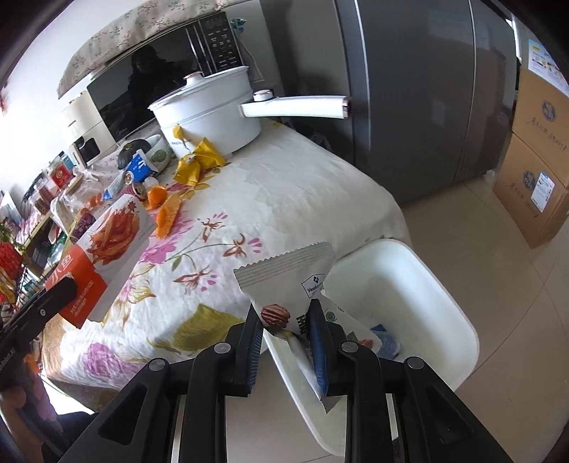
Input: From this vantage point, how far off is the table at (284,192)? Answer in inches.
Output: 12.2 in
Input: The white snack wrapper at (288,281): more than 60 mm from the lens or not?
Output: yes
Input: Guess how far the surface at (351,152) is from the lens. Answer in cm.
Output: 49.9 cm
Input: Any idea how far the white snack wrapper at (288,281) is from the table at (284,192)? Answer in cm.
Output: 22.4 cm
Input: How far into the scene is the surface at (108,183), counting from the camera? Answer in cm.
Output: 55.5 cm
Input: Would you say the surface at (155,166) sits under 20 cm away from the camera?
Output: no
